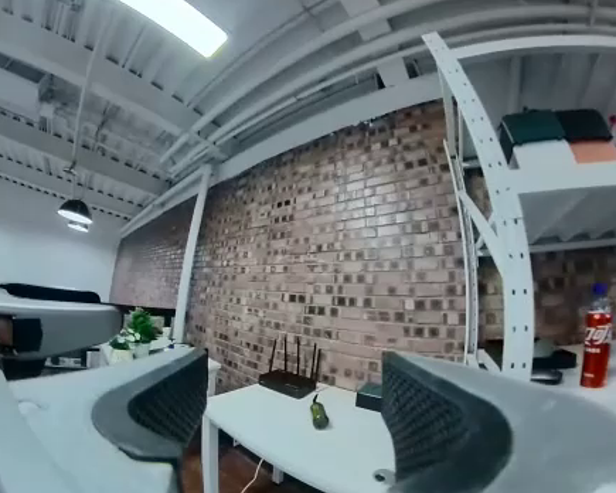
From the camera's viewpoint, is the point at (275, 208) closer in than the point at (163, 238)? True or false?
=> True.
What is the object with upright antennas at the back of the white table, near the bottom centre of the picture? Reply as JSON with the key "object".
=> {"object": "router"}
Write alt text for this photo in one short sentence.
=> A wide-angle view from between two gripper fingers shows a white table and shelving against a brick wall.
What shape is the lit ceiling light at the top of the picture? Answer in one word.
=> Rectangular
From the camera, how far is the point at (174, 162)? Reply in plain English.
=> The camera is 7.5 ft from the point at (174, 162).
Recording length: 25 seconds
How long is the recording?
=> The recording is 25 seconds long.
Who is nearer to the camera, the bottle near (319, 414) or the point at (208, 211)? Reply in plain English.
=> That would be the bottle near (319, 414).
